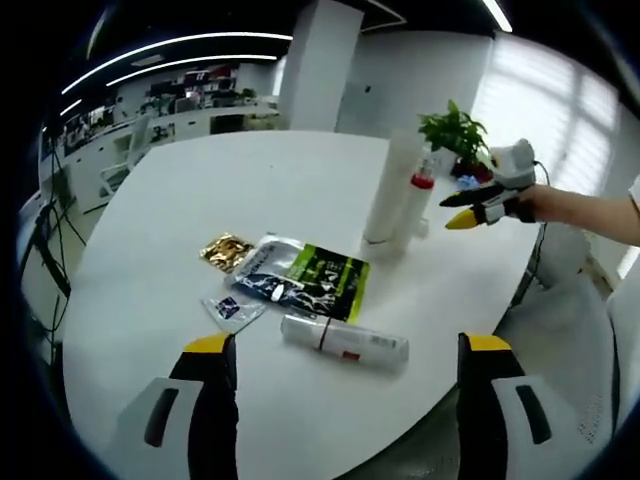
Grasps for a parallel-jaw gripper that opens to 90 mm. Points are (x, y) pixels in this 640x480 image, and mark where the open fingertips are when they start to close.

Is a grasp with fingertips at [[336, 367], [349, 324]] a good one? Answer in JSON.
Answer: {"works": true}

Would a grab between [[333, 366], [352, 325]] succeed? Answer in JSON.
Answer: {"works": true}

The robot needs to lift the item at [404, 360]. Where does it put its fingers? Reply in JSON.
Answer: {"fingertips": [[339, 313], [354, 381]]}

